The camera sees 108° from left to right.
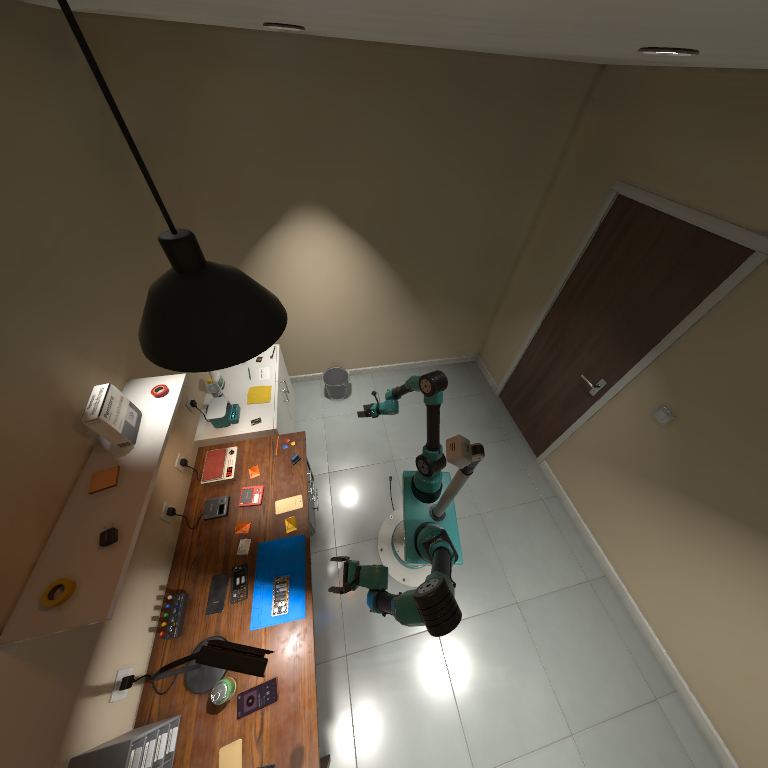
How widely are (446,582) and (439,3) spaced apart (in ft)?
4.162

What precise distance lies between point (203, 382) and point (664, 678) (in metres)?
3.602

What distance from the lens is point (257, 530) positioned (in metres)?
1.490

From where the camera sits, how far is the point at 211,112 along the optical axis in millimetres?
1486

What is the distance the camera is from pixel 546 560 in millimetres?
2134

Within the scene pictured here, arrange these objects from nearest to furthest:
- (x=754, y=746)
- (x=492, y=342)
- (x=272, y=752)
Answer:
(x=272, y=752)
(x=754, y=746)
(x=492, y=342)

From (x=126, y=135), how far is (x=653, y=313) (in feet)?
7.330

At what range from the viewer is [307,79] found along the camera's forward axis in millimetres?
1472

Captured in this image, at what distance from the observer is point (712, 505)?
4.720ft

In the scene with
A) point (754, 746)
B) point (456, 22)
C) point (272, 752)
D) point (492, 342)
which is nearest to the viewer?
point (456, 22)

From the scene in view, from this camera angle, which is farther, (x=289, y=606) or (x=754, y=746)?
(x=754, y=746)

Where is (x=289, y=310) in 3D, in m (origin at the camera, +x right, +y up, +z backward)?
(-0.843, 0.656, -2.468)

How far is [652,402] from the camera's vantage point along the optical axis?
1.649 metres

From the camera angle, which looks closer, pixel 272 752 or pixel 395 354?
pixel 272 752

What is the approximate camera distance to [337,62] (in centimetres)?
145.0

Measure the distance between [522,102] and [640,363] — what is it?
1779 millimetres

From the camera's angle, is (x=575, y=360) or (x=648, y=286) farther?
(x=575, y=360)

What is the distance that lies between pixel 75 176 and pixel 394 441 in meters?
2.530

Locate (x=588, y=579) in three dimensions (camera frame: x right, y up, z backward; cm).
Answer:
(152.8, -146.1, -206.8)

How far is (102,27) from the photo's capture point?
1228 mm

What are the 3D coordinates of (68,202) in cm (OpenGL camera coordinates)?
(-121.8, 70.1, -106.9)

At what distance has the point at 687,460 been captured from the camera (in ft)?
4.981

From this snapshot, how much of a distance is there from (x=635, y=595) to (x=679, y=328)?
1809 mm
